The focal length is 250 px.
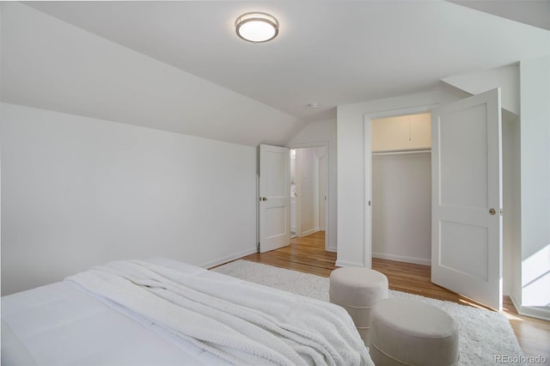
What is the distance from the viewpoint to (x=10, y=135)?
203cm

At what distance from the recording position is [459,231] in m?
2.80

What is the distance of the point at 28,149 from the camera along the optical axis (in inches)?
83.8

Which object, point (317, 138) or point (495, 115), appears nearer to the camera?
point (495, 115)

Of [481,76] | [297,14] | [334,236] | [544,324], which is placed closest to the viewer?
[297,14]

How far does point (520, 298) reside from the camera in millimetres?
2391

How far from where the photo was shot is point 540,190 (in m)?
2.32

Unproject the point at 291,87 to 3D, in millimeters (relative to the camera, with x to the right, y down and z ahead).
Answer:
(204, -1164, 3076)

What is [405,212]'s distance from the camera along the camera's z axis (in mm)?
4023

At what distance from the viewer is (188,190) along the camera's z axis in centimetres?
350

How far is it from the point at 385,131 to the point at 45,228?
4.47m

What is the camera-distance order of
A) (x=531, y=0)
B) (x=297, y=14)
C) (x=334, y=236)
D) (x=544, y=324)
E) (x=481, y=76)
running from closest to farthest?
(x=531, y=0)
(x=297, y=14)
(x=544, y=324)
(x=481, y=76)
(x=334, y=236)

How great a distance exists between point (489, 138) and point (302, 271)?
2.62 meters

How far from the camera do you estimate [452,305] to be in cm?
250

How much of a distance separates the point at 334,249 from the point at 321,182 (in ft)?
7.50

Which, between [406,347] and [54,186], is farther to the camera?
[54,186]

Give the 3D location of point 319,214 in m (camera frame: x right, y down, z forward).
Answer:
(1.19, 0.85, 6.82)

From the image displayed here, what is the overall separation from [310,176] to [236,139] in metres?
2.84

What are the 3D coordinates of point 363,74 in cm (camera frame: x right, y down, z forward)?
(94, -117, 271)

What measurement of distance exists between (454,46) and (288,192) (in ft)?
11.7

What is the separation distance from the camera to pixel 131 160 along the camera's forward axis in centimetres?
284

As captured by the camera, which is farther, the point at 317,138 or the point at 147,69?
the point at 317,138

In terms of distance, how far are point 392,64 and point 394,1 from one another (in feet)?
3.07
